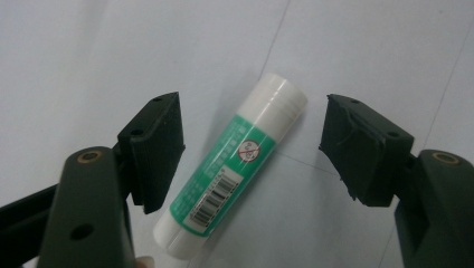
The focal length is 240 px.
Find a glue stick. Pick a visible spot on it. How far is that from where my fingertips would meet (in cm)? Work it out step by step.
Where the fingertips would meet: pixel (247, 123), depth ≈ 10.8 cm
Glue stick: pixel (233, 170), depth ≈ 10.9 cm
Forward = object depth − fingertip depth = 10.9 − 10.8 = 0.1 cm
Right of the fingertips ≈ -0.6 cm
Down from the fingertips ≈ 2.1 cm
Straight-line distance = √(forward² + right² + down²) = √(0.1² + (-0.6)² + 2.1²) = 2.2 cm
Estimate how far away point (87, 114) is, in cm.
14.2
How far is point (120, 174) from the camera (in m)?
0.075
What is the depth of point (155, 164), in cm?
8.4
